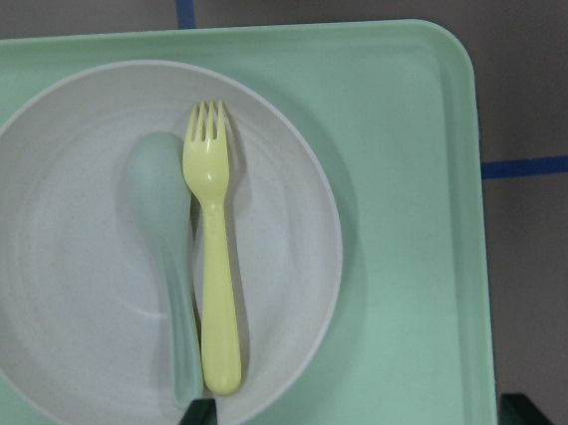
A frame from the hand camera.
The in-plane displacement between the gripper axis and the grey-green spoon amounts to 10.0 cm to the left and 7.5 cm up.
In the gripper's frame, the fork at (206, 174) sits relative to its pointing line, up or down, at 8.3 cm up.
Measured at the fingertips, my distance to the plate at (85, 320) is 17.4 cm.
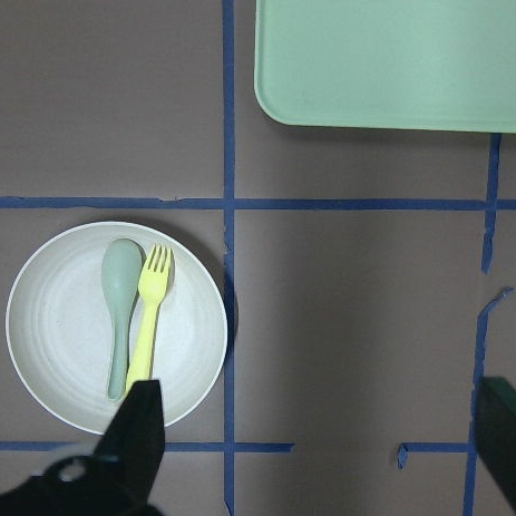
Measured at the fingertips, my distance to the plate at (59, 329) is 39.7 cm.
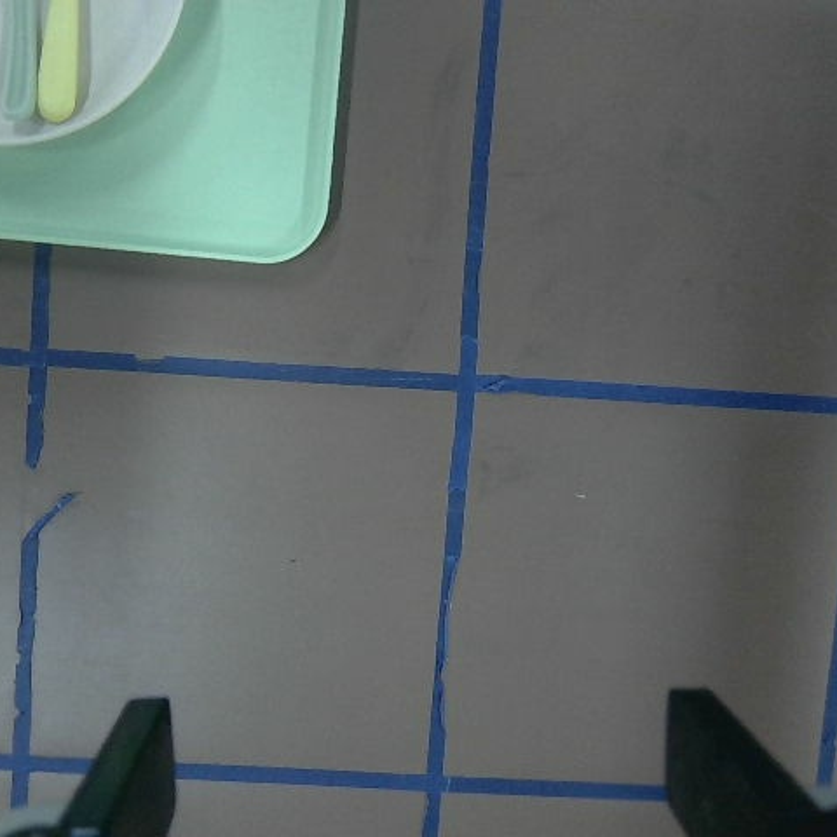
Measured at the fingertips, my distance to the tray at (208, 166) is 36.7 cm.
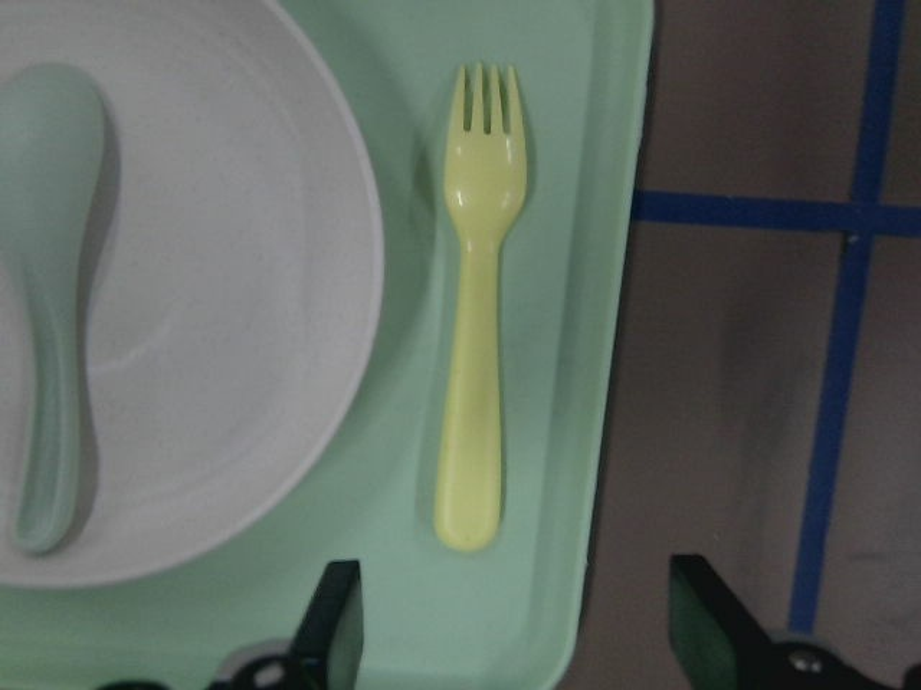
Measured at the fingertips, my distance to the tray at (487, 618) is 11.4 cm.
